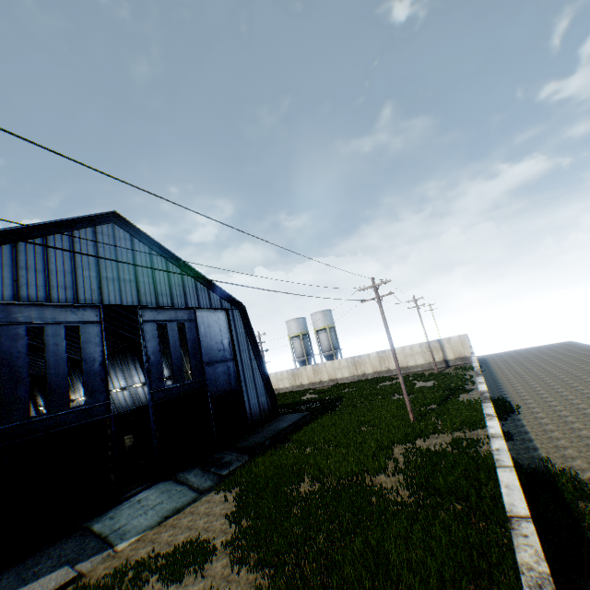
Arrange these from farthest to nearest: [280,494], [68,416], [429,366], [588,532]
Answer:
1. [429,366]
2. [68,416]
3. [280,494]
4. [588,532]

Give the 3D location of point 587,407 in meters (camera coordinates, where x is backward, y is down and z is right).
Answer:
(-15.41, 5.90, 15.29)

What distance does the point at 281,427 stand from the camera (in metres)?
23.5

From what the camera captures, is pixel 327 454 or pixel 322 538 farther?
pixel 327 454

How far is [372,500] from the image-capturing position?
1133 centimetres

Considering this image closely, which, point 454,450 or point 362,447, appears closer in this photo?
point 454,450

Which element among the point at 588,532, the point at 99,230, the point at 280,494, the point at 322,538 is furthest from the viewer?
the point at 99,230

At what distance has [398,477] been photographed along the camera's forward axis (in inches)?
457

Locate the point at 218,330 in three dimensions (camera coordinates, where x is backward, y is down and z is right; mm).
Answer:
(-24953, 3002, -6433)

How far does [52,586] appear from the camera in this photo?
1008 centimetres

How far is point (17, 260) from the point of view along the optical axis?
14.5 m

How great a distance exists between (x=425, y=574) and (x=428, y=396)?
62.0ft

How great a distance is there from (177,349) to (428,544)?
17.6 meters

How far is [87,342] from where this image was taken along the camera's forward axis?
629 inches

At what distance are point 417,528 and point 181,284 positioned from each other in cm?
2044

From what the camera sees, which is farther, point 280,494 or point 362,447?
point 362,447

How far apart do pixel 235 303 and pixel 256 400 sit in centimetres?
903

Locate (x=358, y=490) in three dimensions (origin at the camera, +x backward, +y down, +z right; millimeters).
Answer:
(-11883, 7891, 2544)

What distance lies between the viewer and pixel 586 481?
31.3ft

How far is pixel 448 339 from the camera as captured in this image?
38969mm

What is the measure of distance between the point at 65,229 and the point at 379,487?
2066 cm

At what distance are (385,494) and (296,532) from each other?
3.70 meters

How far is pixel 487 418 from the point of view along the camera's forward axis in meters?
6.23
